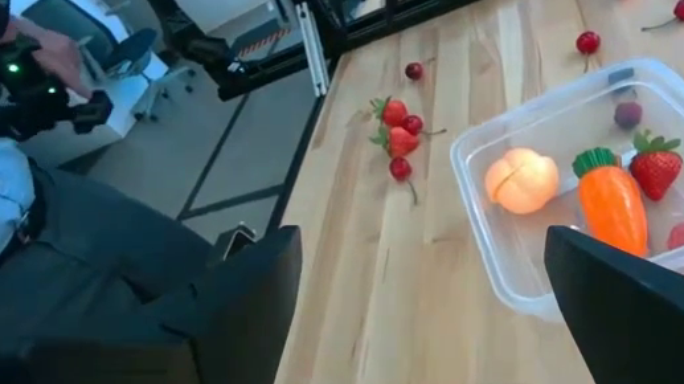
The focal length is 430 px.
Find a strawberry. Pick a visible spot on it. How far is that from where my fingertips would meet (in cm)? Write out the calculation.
Where the fingertips would meet: at (436, 245), depth ≈ 10.9 cm
Strawberry: at (656, 163), depth ≈ 30.0 cm
Forward = object depth − fingertip depth = 30.0 − 10.9 = 19.1 cm
Right of the fingertips ≈ 17.3 cm
Down from the fingertips ≈ -2.4 cm
Total distance = √(forward² + right² + down²) = √(19.1² + 17.3² + (-2.4)²) = 25.9 cm
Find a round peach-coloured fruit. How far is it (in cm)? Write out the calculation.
Location: (521, 178)
Opposite edges: (493, 166), (552, 195)
Size in pixels = √((552 − 493)² + (195 − 166)²) = 66 px
Actual size ≈ 5.0 cm
Distance from the camera = focal length × actual size ÷ size in pixels = 430 × 5.0 ÷ 66 = 32.6 cm
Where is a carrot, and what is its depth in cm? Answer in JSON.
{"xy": [610, 196], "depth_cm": 29.1}
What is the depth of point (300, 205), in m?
0.514
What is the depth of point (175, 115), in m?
3.744
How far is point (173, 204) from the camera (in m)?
2.638
